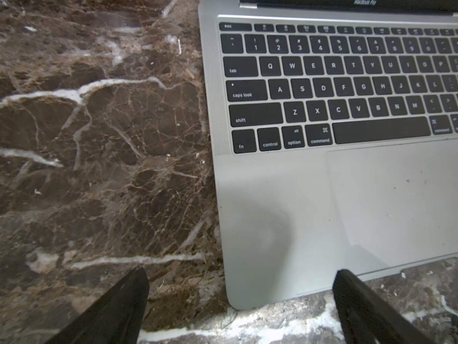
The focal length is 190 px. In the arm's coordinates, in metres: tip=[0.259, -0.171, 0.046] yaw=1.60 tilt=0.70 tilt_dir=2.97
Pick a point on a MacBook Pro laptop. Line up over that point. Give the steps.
MacBook Pro laptop: at (278, 208)
Going straight down, the gripper lands at: (231, 266)
Error right in the picture ~ 0.033 m
Error up in the picture ~ 0.034 m
Picture right, in the arm's axes = (cos(yaw), sin(yaw)) = (cos(1.60), sin(1.60)) = (-0.029, 1.000)
Picture up, in the arm's axes = (-sin(yaw), cos(yaw)) = (-1.000, -0.029)
Move = error right * picture right + error up * picture up = 0.033 * (-0.029, 1.000) + 0.034 * (-1.000, -0.029) = (-0.035, 0.032) m
Goal = tip + move = (0.259, -0.171) + (-0.035, 0.032) = (0.224, -0.139) m
Length of the move = sqrt((-0.035)**2 + 0.032**2) = 0.047 m
Lined up already (within 0.02 m)? 0.047 >= 0.02, so no
